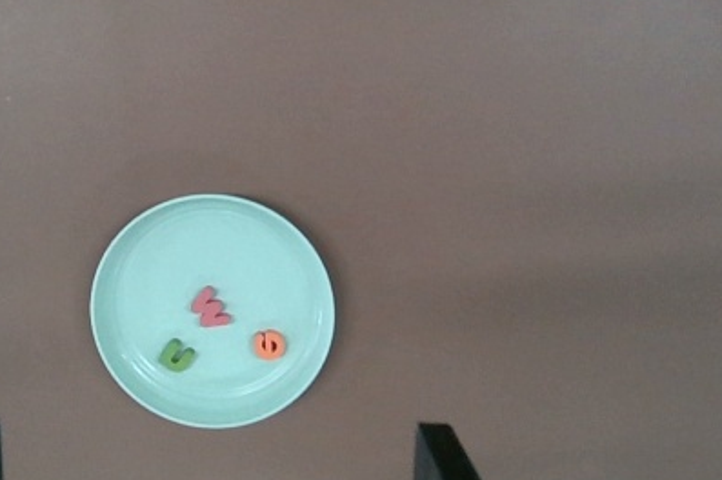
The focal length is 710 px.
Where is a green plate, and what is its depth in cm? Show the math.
Position in the image: (222, 242)
Edge pixels: (91, 310), (333, 310)
Size in the image = 333 − 91 = 242 px
Real size ≈ 19.8 cm
Depth = focal length × real size / size in the image = 710 × 19.8 / 242 = 58.1 cm
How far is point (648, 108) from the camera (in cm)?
54.9
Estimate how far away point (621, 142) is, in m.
0.55
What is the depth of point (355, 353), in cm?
59.4
